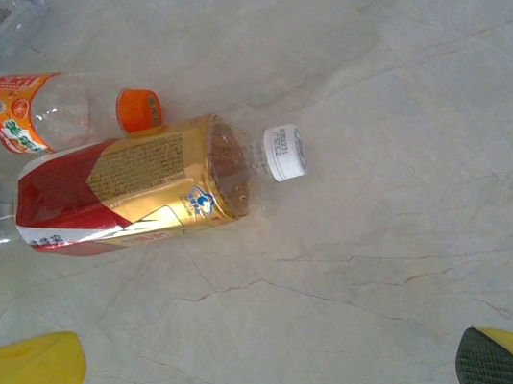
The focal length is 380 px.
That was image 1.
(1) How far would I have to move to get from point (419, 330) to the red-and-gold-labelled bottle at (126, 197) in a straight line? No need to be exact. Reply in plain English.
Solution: It comes to 0.19 m.
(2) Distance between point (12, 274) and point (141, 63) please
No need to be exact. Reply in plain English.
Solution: Roughly 0.21 m in a straight line.
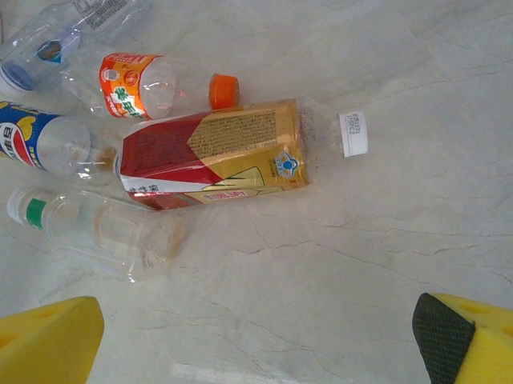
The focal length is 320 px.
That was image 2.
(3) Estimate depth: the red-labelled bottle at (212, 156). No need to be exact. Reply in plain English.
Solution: Roughly 0.22 m from the viewpoint.
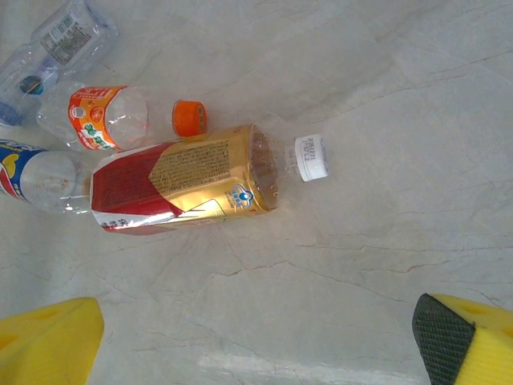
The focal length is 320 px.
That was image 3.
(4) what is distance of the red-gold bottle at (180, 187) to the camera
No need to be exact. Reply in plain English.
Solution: Maybe 0.22 m.
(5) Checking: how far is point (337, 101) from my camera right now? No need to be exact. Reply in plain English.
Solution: That's 0.25 m.
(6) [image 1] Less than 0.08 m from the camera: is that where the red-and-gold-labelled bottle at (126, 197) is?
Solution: no
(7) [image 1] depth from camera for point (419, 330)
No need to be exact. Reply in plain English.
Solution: Point (419, 330) sits about 0.22 m away.
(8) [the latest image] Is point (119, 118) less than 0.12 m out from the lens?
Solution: no
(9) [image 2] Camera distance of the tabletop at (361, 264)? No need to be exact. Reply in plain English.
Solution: 0.24 m, roughly.
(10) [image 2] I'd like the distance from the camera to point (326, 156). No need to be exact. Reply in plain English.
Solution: Maybe 0.23 m.
